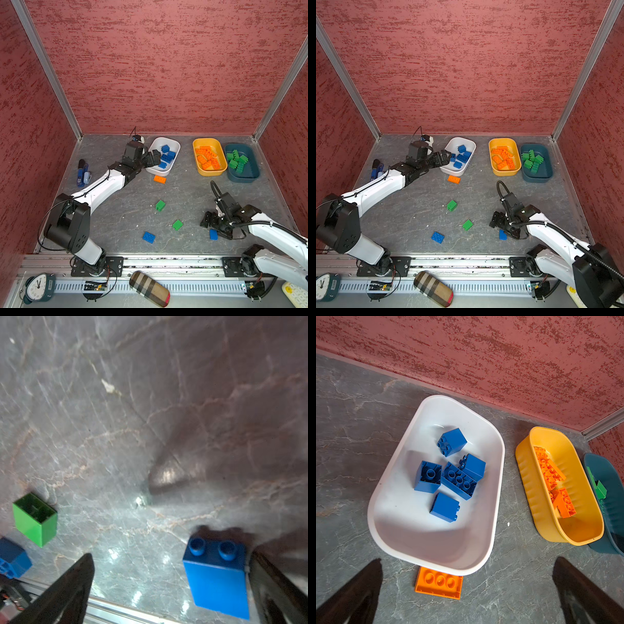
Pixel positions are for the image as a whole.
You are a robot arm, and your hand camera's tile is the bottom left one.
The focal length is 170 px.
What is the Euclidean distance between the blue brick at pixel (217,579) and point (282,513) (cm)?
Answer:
Approximately 4.8 centimeters
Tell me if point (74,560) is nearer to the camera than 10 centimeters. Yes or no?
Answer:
No
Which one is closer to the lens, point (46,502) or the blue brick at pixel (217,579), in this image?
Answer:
The blue brick at pixel (217,579)
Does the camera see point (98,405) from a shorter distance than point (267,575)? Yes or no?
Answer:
No
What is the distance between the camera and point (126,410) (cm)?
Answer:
Approximately 8.7 centimeters
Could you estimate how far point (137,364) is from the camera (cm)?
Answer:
Approximately 7.4 centimeters
